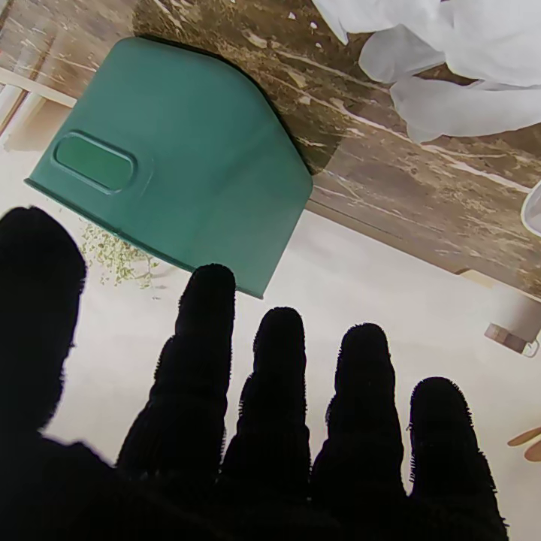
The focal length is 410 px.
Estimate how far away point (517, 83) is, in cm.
16.1
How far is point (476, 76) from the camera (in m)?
0.17
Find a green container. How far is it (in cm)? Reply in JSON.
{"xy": [172, 164], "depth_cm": 28.0}
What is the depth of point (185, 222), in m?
0.29
